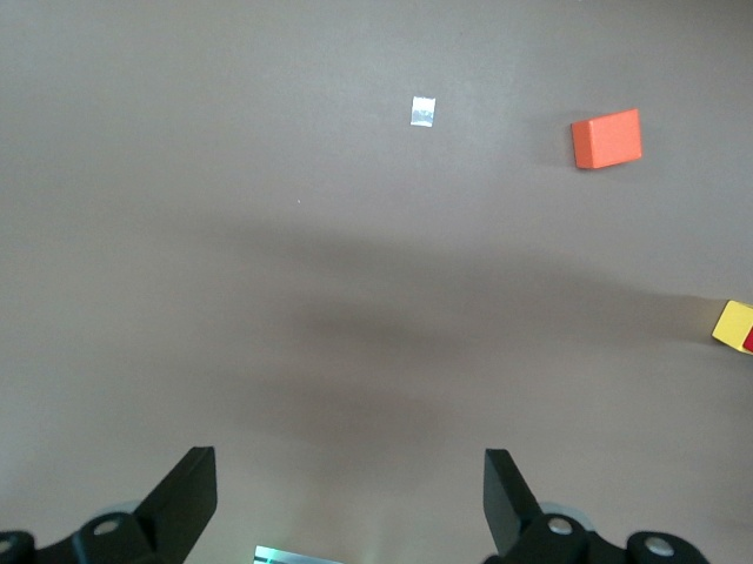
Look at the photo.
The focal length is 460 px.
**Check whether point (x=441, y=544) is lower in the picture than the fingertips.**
Yes.

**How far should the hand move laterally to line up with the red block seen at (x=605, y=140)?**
Right 23.9 cm.

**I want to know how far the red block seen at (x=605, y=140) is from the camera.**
46.1 cm.

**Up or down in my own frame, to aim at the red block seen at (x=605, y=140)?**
Up.

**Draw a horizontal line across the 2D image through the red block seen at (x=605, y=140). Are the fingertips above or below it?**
Below.

